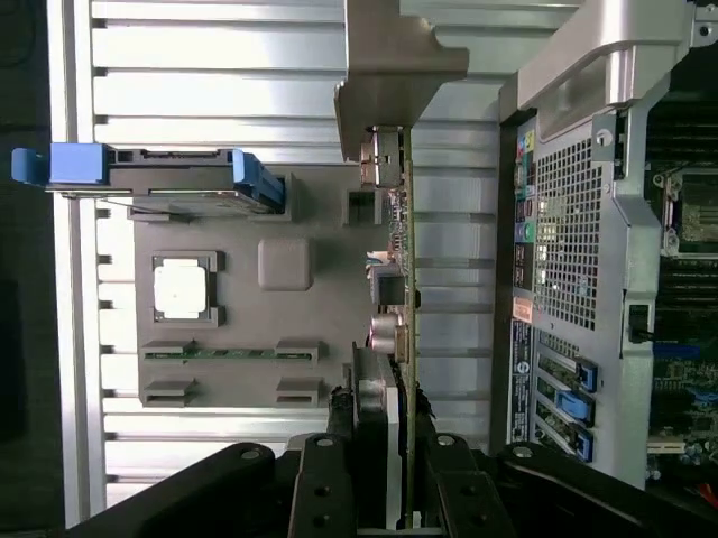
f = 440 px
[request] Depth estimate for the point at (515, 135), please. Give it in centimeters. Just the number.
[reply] 36.0
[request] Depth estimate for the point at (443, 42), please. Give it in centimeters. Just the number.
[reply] 37.1
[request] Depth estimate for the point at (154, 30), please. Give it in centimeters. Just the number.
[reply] 37.2
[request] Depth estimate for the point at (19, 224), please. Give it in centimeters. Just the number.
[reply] 126.4
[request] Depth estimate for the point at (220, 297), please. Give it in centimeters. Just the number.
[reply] 37.6
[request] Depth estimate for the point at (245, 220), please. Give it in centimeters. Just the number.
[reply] 37.3
